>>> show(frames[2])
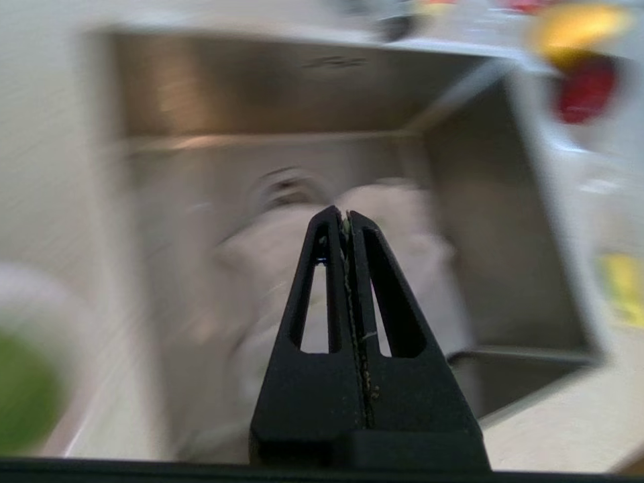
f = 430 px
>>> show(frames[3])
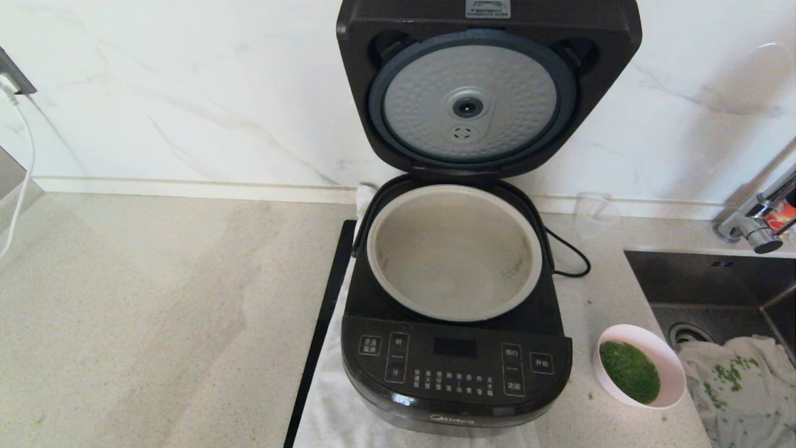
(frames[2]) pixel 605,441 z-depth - 482 millimeters.
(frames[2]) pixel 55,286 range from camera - 264 millimeters.
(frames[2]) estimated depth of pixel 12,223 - 263 millimeters.
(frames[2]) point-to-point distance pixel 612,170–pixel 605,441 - 347 millimeters.
